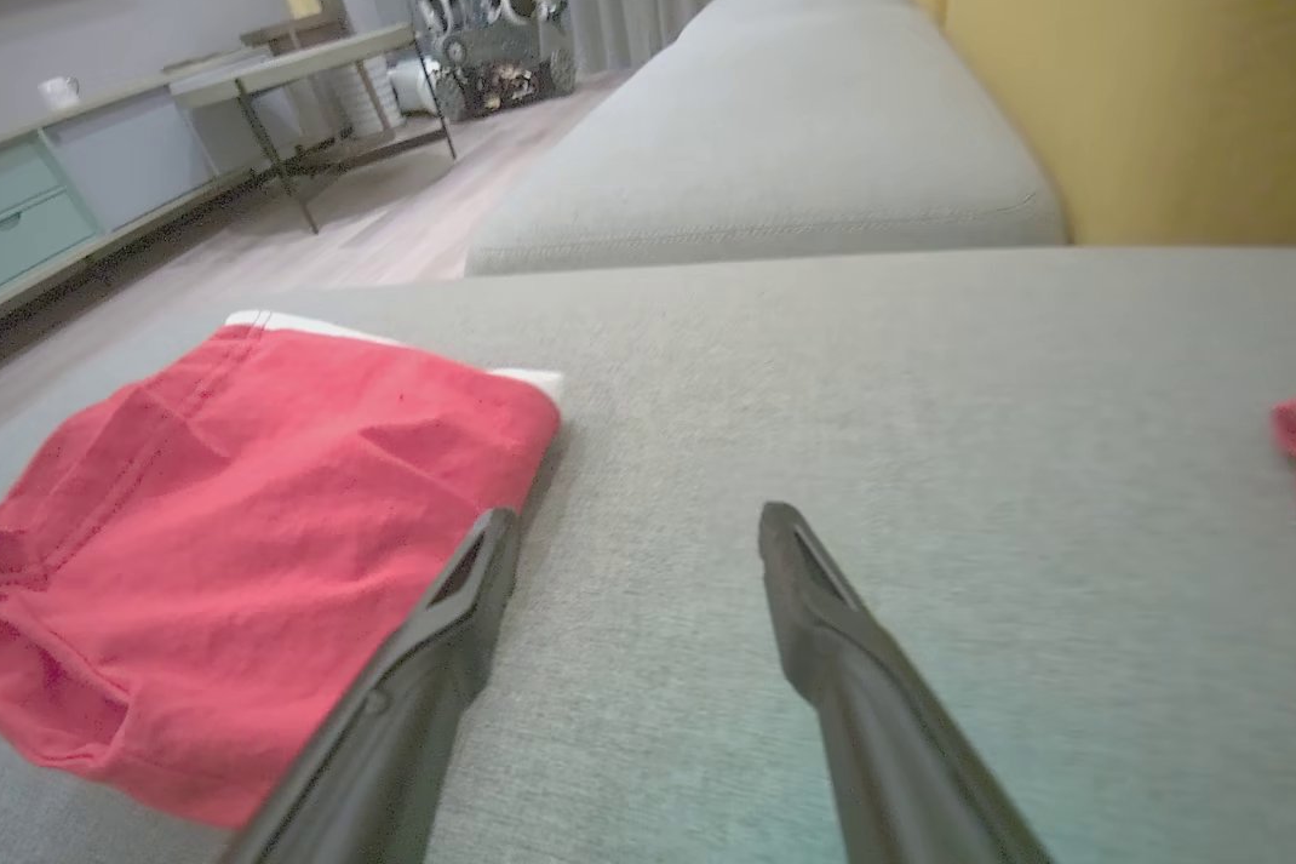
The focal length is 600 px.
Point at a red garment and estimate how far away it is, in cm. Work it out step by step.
Position in the image: (218, 524)
Endpoints: (20, 752), (378, 342)
Size in pixels = sqrt((378 - 20)^2 + (752 - 342)^2) = 544 px
Real size ≈ 15.5 cm
Depth = focal length * real size / size in pixels = 600 * 15.5 / 544 = 17.1 cm
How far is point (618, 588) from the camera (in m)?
0.189
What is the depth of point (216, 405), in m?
0.211
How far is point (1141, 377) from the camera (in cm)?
21.5
